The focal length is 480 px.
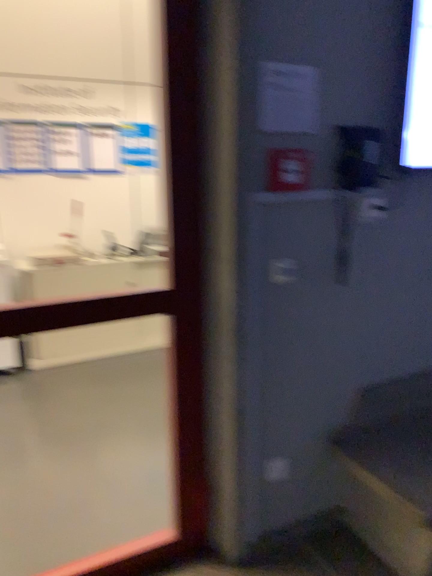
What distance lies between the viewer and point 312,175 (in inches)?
66.3

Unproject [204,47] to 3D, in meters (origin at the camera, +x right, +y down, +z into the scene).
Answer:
(-0.03, -0.70, 1.42)

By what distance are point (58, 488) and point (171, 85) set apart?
1.85m

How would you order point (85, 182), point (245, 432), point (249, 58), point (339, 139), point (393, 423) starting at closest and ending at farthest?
point (249, 58) → point (339, 139) → point (245, 432) → point (393, 423) → point (85, 182)

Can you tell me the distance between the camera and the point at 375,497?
1673mm

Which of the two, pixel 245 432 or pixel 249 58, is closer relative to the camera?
pixel 249 58

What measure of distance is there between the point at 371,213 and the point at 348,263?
0.21 metres

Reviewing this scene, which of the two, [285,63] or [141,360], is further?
[141,360]

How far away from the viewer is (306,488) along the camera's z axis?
6.74ft

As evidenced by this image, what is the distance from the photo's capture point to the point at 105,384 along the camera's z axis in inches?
129

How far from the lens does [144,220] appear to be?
169 inches

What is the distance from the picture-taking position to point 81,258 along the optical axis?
388 cm

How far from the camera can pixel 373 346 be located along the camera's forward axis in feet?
6.77

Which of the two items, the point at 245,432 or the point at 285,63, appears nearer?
the point at 285,63

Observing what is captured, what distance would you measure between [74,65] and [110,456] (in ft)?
9.72

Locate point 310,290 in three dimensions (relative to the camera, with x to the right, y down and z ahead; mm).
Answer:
(365, 33, 1825)

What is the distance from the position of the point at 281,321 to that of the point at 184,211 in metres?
0.56

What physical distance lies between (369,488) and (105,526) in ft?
3.61

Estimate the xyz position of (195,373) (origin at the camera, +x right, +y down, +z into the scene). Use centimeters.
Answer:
(-7, 34, 174)

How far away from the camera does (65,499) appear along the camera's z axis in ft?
7.09

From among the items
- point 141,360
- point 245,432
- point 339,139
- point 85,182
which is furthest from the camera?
point 85,182

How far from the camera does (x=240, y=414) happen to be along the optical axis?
1783 mm

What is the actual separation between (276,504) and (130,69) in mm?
3447
